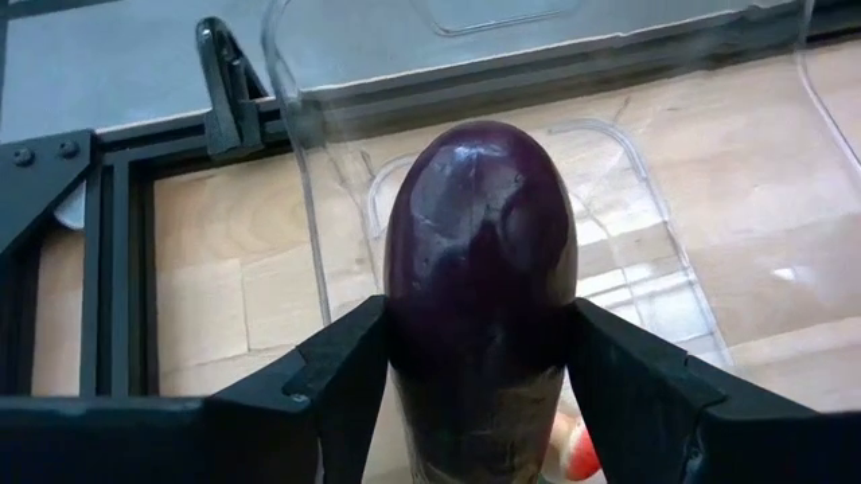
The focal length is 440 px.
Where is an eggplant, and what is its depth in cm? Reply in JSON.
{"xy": [479, 269], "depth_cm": 8.4}
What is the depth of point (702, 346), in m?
0.202
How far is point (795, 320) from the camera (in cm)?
20.6
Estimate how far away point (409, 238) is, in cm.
9.0
